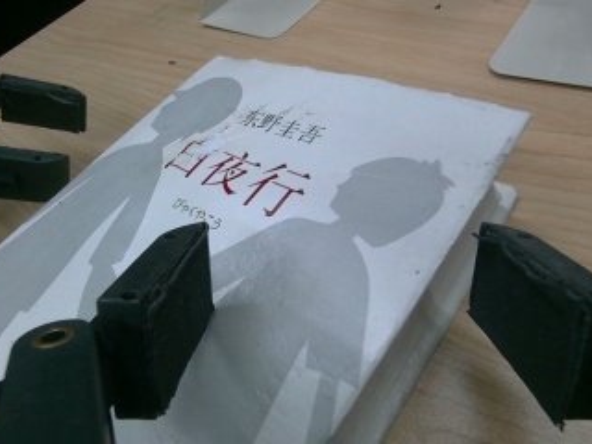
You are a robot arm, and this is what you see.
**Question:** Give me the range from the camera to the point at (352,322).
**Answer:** 94 millimeters.

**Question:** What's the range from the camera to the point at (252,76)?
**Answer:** 172 millimeters.

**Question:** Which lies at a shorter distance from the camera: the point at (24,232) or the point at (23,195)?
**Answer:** The point at (24,232).

